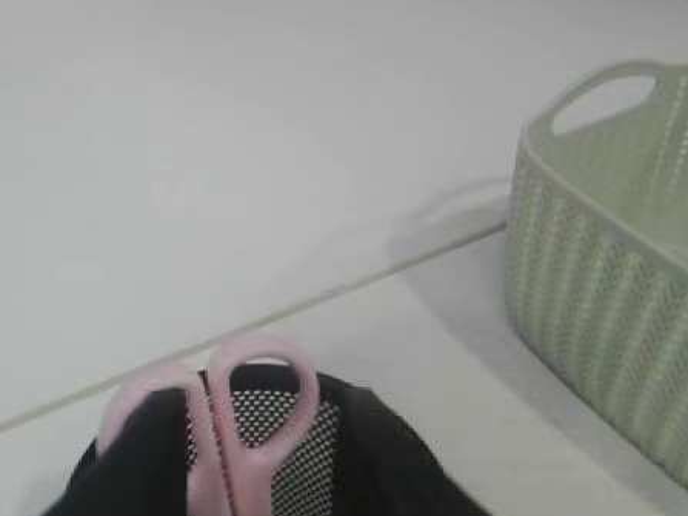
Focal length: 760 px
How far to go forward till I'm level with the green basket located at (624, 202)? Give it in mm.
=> 259
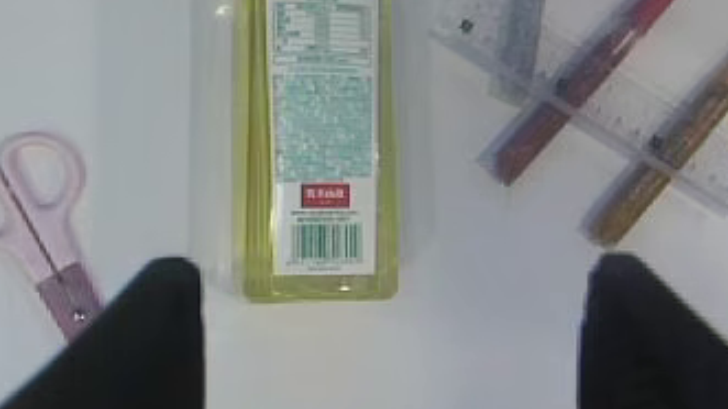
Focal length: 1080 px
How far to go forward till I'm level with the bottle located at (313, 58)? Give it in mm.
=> 274
